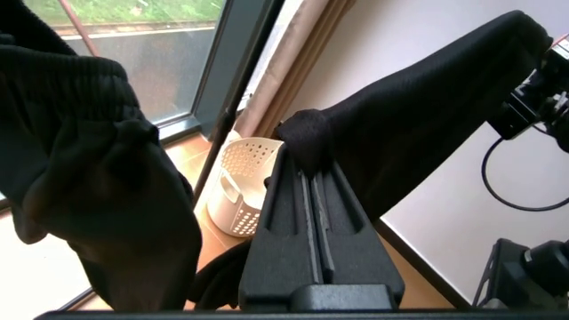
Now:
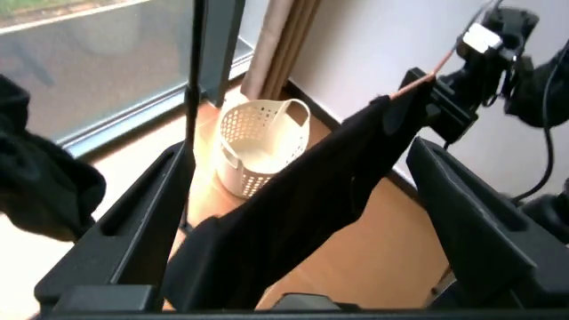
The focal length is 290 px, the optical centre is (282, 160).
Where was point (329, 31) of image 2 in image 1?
[325, 81]
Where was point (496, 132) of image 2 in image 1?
[474, 184]
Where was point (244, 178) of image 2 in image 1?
[241, 213]
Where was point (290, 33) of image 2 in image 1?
[291, 78]
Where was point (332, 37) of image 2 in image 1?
[327, 87]
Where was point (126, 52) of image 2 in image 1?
[134, 77]
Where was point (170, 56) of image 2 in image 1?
[173, 86]
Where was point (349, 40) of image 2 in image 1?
[344, 91]
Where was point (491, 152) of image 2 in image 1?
[469, 203]
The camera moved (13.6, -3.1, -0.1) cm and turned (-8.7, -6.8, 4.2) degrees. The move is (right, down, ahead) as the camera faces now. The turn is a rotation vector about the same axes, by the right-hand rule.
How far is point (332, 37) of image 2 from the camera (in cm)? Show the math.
In image 1: (327, 87)
Lens distortion: small
Corrected for the turn = (327, 87) rotated by (8.7, 6.8, -4.2) degrees = (359, 31)
Shift in x = 359 - 332 = 27 px
Pixels from centre = 359 - 282 = 77 px
Depth = (focal length * move right - pixels from centre * move ahead) / shift = (290 * 13.6 - 77 * (-0.1)) / 27 = (3944 - (-7.7)) / 27 = 3951.7 / 27 = 146.4 cm
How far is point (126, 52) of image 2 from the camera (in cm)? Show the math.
In image 1: (134, 77)
Lens distortion: small
Corrected for the turn = (134, 77) rotated by (8.7, 6.8, -4.2) degrees = (162, 43)
Shift in x = 162 - 126 = 36 px
Pixels from centre = 162 - 282 = -120 px
Depth = (focal length * move right - pixels from centre * move ahead) / shift = (290 * 13.6 - (-120) * (-0.1)) / 36 = (3944 - 12) / 36 = 3932 / 36 = 109.2 cm
